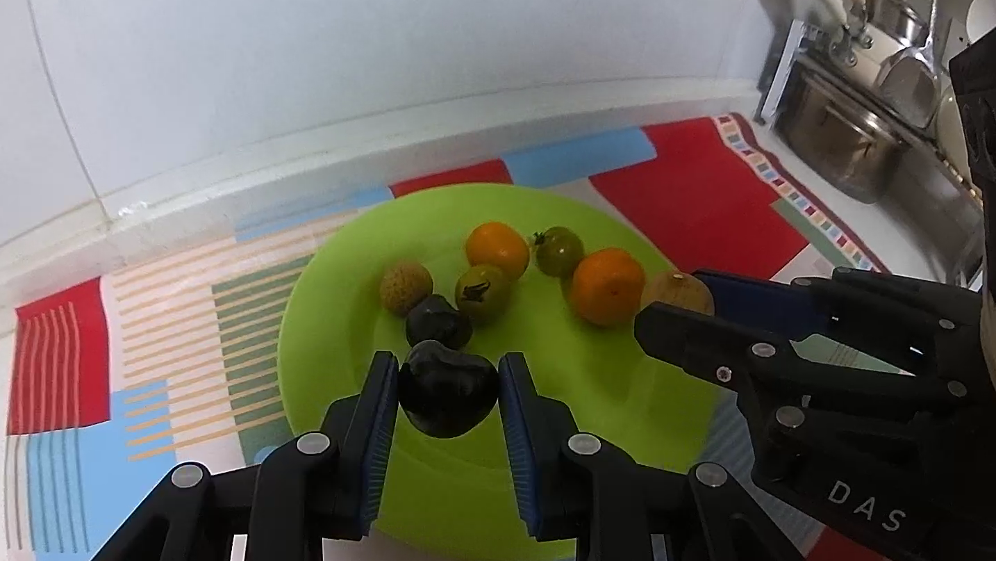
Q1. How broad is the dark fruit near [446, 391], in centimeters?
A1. ~3 cm.

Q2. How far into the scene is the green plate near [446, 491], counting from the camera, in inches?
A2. ~6 in.

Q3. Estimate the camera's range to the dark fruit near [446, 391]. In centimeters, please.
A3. ~11 cm.

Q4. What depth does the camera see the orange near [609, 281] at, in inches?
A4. ~8 in.

